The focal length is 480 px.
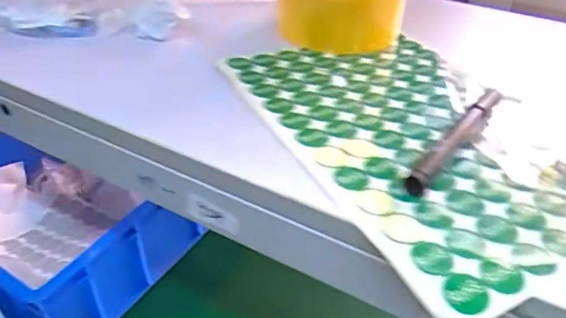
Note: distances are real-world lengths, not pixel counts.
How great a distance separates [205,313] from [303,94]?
0.670 m

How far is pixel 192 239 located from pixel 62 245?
211 mm

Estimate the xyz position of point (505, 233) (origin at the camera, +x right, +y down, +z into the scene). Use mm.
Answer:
(116, 39, 250)

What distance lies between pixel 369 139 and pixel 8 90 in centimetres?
27.2

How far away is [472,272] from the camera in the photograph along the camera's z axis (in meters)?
0.226

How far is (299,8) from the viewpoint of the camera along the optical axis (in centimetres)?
43.7

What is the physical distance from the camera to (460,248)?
240 millimetres

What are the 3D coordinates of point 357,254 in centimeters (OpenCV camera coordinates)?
(4.1, 5.3, 26.4)

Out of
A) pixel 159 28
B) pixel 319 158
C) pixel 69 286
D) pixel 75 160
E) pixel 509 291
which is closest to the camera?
pixel 509 291

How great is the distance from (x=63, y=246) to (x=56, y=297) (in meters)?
0.196

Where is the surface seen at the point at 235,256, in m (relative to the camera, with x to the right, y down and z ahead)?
(-0.087, 0.178, 0.878)

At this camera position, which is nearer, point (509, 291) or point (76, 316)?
point (509, 291)

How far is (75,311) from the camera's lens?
65.3 centimetres

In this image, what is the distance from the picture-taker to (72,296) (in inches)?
25.04

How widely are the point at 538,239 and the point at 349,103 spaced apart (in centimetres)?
15.5

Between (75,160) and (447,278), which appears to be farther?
(75,160)

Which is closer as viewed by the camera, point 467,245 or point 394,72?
point 467,245

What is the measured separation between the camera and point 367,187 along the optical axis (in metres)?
0.276

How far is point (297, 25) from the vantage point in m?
0.460

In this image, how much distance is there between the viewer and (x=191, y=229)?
2.684ft

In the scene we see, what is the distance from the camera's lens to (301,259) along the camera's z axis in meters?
0.290

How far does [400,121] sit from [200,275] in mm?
635

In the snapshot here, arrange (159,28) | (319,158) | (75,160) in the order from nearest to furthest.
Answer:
(319,158) < (75,160) < (159,28)
